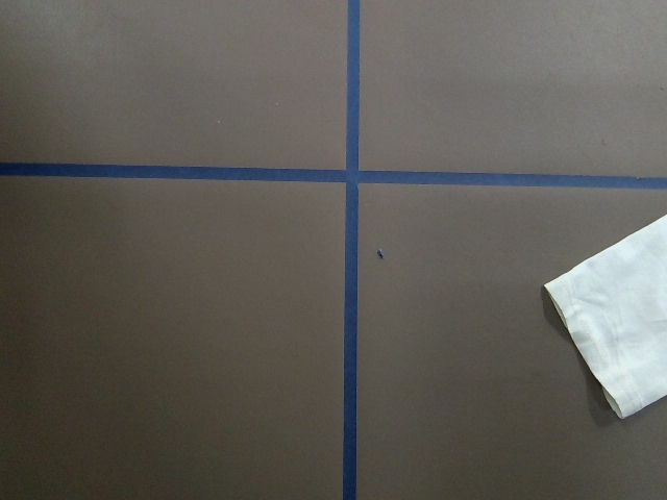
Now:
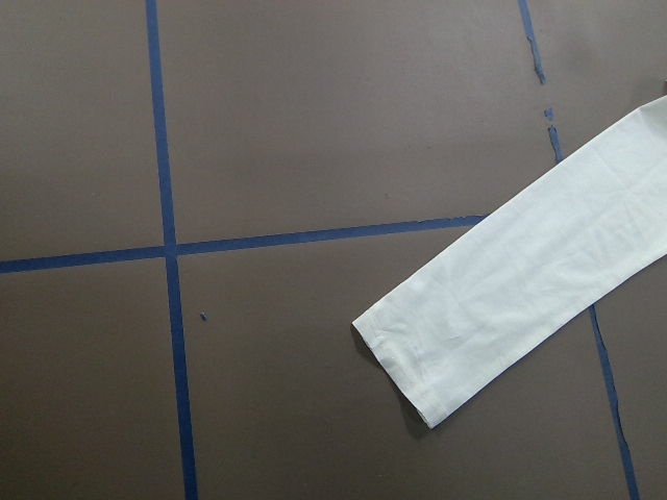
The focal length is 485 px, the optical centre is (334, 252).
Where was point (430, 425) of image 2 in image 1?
[622, 414]
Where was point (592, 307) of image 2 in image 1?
out of view
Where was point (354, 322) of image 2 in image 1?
[548, 285]
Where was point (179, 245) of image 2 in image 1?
[362, 171]
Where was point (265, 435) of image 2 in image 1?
[433, 393]
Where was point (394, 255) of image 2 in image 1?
[603, 214]
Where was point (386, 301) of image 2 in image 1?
[586, 266]
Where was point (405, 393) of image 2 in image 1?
[596, 374]
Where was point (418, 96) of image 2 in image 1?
[657, 24]
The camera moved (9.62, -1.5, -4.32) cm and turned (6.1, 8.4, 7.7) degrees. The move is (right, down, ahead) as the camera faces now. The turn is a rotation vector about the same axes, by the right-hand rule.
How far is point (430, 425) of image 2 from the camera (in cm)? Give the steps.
Match in image 1: (622, 414)
Lens distortion: small
Corrected for the turn = (622, 414) rotated by (-6.1, -8.4, -7.7) degrees = (562, 424)
Disparity in x = 562 - 430 = 132 px
Pixels from centre = 562 - 334 = 228 px
Depth = (focal length · move right - pixels from centre · move ahead) / disparity = (485 · 9.62 - 228 · (-4.32)) / 132 = (4665.7 - (-984.96)) / 132 = 5650.66 / 132 = 42.8 cm
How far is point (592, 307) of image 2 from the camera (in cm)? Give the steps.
Match in image 1: out of view, so can't triangulate
Estimated depth ≈ 48.5 cm
